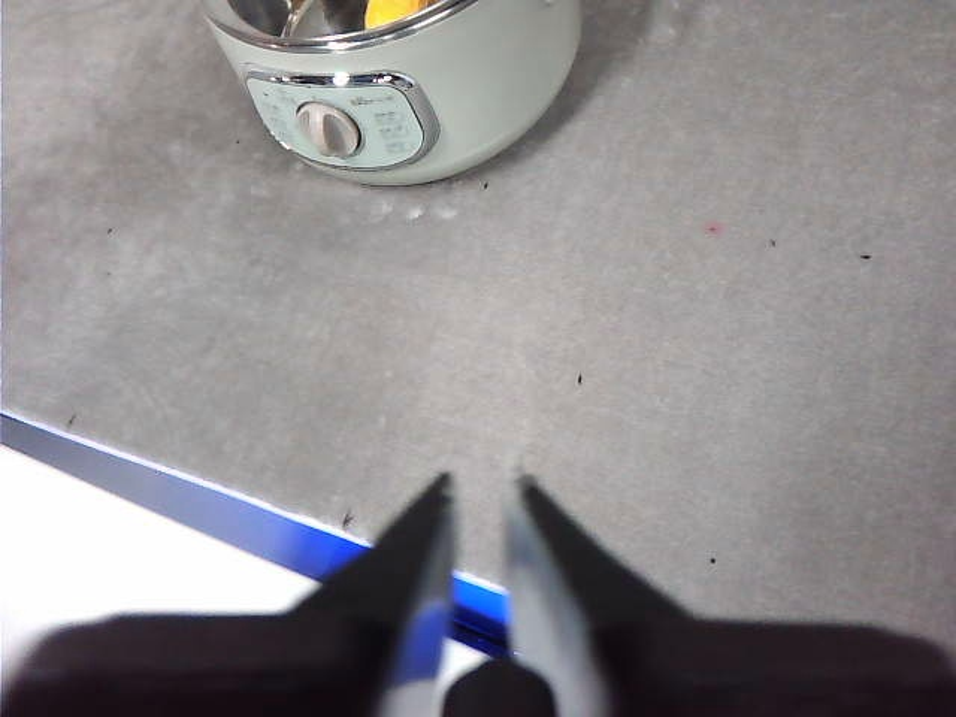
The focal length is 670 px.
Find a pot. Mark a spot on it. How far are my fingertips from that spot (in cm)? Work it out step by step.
Where the fingertips would meet: pixel (489, 485), depth ~ 13.4 cm
Pot: pixel (478, 90), depth ~ 41.1 cm
Ahead = object depth - fingertip depth = 41.1 - 13.4 = 27.7 cm
Right of the fingertips ~ -0.7 cm
Down from the fingertips ~ -18.8 cm
Total distance = sqrt(ahead**2 + right**2 + down**2) = sqrt(27.7**2 + (-0.7)**2 + (-18.8)**2) = 33.5 cm
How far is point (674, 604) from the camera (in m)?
0.087
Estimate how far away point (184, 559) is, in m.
0.405
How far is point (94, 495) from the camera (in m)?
0.433
